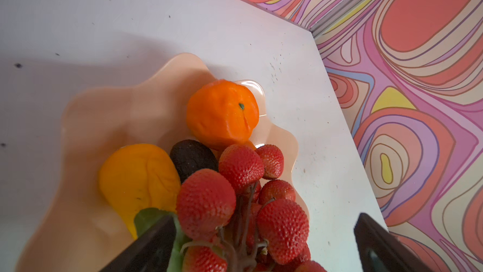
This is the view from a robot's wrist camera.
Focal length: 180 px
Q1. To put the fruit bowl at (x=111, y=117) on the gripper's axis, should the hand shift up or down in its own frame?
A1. Move up.

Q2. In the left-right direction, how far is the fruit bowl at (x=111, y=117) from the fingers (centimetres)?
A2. Best guess: 11.7 cm left.

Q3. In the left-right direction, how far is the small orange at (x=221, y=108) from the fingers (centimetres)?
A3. Best guess: 3.6 cm left.

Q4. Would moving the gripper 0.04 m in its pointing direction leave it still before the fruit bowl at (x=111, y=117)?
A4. yes

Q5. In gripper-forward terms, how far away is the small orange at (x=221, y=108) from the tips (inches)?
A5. About 3.8 in along the axis.

